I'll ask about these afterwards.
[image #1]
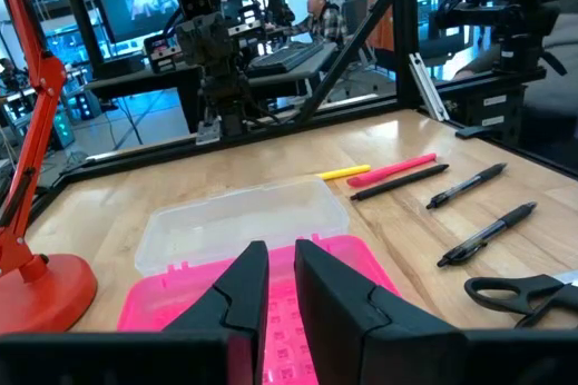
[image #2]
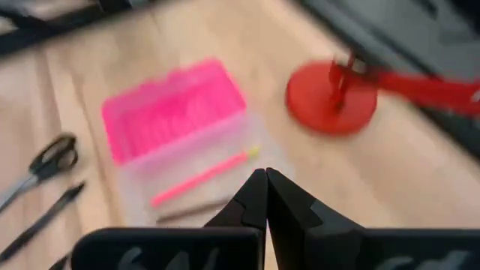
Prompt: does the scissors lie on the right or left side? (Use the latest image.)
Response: left

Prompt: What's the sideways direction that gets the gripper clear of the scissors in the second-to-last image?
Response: left

